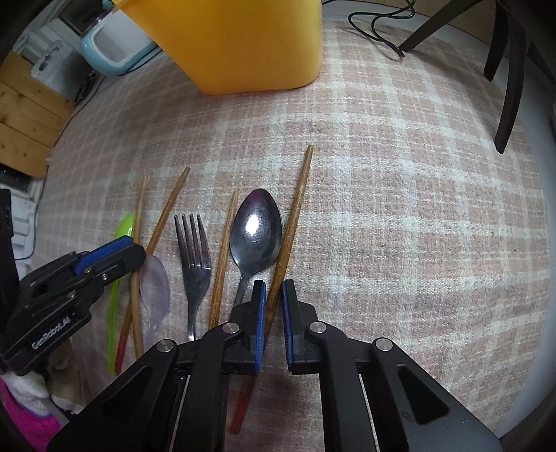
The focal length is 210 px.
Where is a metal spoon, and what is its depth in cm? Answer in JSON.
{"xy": [255, 236], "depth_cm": 12.7}
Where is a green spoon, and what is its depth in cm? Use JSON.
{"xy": [126, 226], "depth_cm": 16.1}
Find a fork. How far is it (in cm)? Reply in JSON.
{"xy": [195, 269], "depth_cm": 14.0}
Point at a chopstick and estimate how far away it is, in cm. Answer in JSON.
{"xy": [247, 385], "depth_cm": 12.1}
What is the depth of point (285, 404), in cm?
11.3
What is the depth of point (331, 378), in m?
0.05
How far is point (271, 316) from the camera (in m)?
0.12
